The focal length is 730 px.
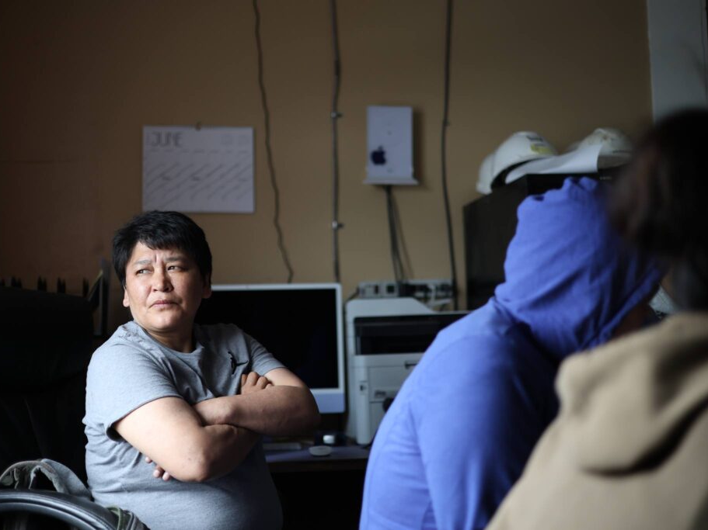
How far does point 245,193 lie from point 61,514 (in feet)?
5.65

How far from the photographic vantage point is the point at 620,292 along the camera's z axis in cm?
104

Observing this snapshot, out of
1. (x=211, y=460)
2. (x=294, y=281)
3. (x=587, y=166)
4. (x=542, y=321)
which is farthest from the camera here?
(x=294, y=281)

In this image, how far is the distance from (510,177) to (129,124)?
60.9 inches

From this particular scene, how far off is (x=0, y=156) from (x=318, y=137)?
1.28 m

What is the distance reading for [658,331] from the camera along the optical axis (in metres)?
0.60

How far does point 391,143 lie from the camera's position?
122 inches

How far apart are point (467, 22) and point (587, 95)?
2.04 ft

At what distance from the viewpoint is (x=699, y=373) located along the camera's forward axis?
0.58m

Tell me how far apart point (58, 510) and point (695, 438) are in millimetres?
1359

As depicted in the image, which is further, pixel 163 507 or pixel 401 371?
pixel 401 371

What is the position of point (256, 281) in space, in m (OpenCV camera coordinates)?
(-0.40, 0.07, 3.01)

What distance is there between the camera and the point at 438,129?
3169 millimetres

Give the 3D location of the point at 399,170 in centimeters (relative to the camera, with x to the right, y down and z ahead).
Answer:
(19, -40, 310)

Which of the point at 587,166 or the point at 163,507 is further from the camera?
the point at 587,166

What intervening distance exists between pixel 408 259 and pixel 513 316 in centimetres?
201

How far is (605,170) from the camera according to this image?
2614 millimetres

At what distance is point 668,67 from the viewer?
10.8 ft

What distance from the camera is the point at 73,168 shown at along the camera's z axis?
116 inches

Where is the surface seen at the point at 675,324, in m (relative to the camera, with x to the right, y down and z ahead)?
(0.26, 0.05, 0.60)

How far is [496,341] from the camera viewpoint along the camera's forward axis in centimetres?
104

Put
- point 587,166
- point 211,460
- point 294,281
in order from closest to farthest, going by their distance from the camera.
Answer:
point 211,460 < point 587,166 < point 294,281

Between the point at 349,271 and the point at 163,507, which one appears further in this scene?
the point at 349,271
